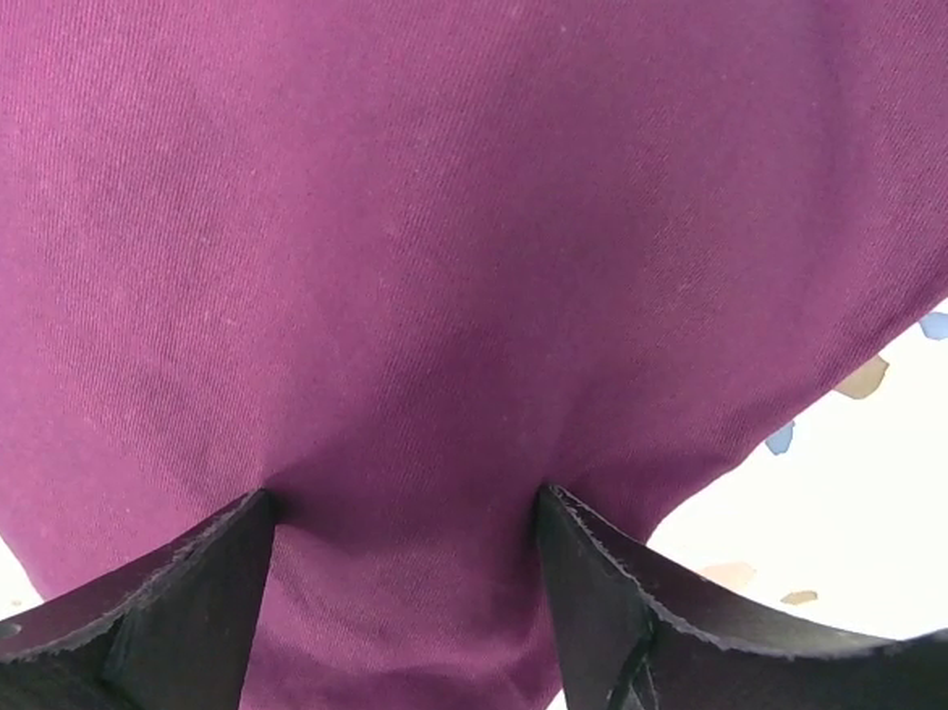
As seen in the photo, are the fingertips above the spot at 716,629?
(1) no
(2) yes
2
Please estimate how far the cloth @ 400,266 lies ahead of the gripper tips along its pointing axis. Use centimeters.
1.6 centimeters
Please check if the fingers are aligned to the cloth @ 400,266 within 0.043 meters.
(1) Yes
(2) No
2
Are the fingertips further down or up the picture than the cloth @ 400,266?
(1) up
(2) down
2
